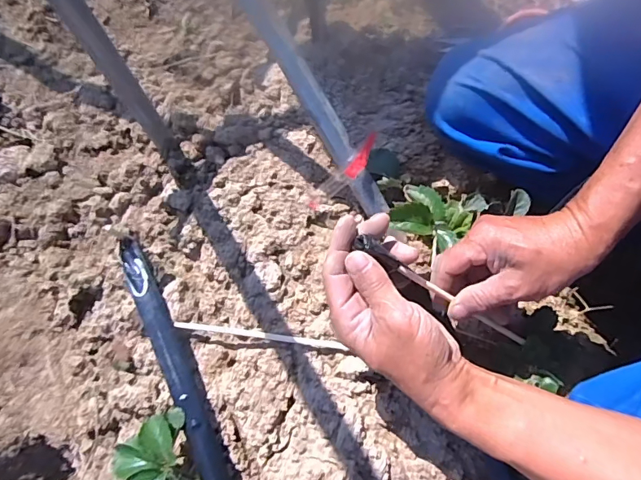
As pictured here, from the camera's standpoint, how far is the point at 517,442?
0.302 meters

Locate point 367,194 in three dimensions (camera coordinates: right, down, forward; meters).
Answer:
(0.050, -0.048, 0.469)

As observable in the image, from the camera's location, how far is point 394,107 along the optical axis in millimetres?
580

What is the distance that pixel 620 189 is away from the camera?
0.315 metres

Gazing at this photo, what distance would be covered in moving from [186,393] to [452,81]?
0.398m

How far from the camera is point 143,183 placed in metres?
0.547

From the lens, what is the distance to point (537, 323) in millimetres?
451

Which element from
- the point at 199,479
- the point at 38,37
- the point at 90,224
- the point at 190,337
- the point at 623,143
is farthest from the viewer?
the point at 38,37

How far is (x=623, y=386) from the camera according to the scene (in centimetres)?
42.2

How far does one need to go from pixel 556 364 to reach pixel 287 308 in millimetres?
274

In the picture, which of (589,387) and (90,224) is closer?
(589,387)

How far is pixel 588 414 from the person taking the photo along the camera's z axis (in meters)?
0.309

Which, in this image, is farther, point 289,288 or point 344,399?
point 289,288

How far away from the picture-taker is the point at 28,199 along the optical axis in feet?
2.026

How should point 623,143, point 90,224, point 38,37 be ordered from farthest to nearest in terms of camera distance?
point 38,37, point 90,224, point 623,143

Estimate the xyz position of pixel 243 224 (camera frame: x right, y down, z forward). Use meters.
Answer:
(-0.082, -0.016, 0.492)

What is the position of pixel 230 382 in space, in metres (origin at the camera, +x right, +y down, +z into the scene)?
(-0.089, 0.141, 0.456)

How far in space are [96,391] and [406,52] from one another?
579 mm

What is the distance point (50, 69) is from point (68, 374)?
448mm

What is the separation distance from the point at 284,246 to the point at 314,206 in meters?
0.058

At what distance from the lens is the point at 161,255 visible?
0.511 m

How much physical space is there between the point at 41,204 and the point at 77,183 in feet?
0.172

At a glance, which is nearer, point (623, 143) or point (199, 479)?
point (623, 143)
